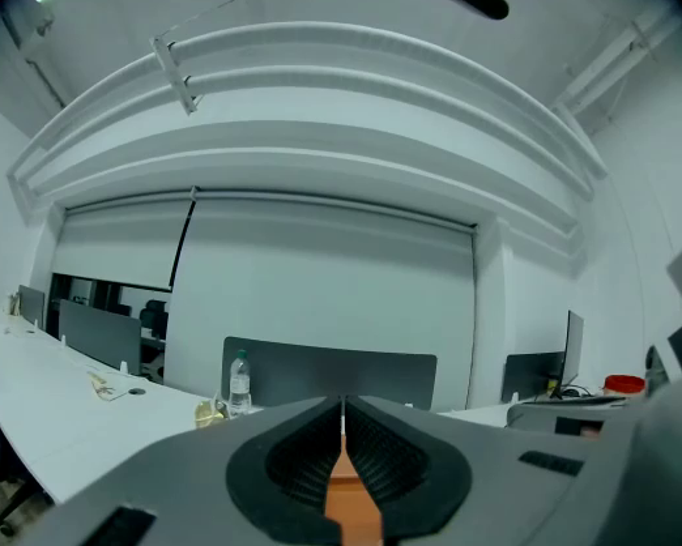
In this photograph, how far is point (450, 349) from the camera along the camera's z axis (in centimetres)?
99.3

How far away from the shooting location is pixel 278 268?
101.5 centimetres

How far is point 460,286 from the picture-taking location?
1.095 m

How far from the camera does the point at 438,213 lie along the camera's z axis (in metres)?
1.157

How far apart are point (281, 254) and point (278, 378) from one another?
0.634 meters

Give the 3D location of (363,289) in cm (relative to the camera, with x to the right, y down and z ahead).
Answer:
(12.0, 8.5, 102.8)

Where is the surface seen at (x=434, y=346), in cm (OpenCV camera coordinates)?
(52.3, 40.2, 98.8)

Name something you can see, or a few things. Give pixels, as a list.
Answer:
- box (354, 510)

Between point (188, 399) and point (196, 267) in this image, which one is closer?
point (188, 399)

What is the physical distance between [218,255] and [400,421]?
1186 millimetres

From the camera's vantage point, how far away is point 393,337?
97.9 cm

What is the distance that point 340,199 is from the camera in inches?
44.29

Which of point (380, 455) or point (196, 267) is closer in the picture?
point (380, 455)

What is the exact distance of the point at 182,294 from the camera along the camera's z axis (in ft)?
3.061

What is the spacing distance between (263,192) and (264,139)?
301mm

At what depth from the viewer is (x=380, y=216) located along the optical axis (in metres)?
1.155

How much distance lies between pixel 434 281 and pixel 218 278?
120.5 centimetres

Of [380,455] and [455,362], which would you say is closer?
[380,455]
